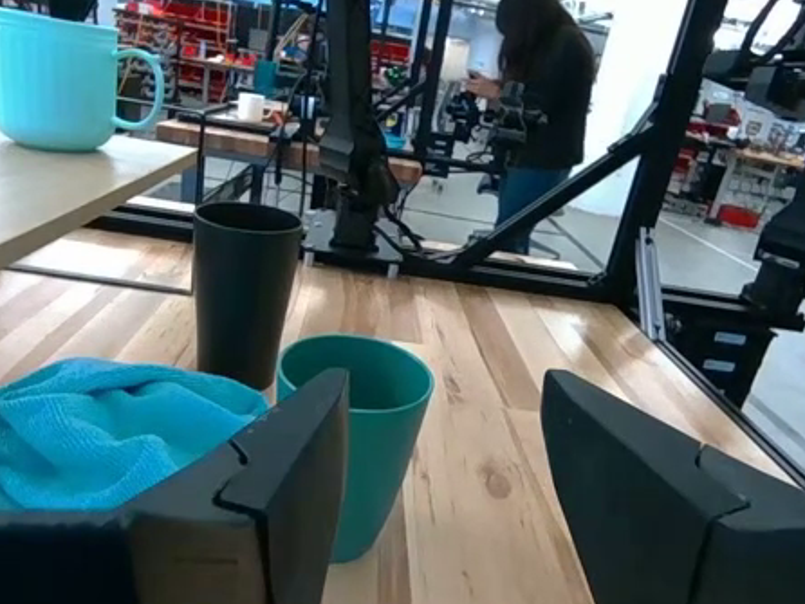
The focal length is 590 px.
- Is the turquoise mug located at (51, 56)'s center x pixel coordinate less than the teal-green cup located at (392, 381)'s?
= yes
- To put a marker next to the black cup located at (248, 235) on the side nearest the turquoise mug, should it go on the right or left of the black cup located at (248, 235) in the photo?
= left
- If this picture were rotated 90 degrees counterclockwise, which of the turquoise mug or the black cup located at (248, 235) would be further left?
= the turquoise mug
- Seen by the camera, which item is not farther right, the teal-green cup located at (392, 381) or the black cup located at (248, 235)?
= the black cup
